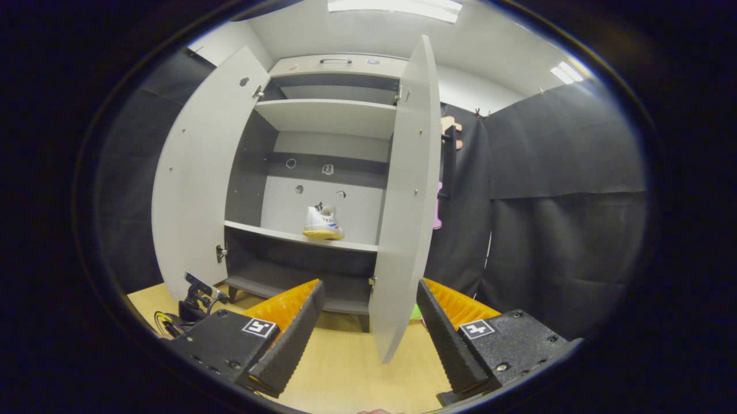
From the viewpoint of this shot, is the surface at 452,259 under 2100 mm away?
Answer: yes
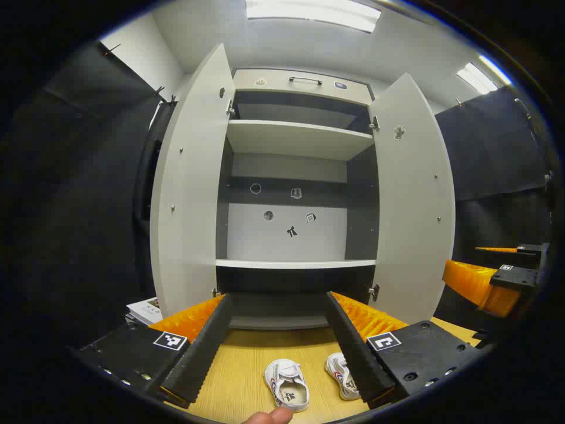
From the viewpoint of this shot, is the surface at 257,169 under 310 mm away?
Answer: no
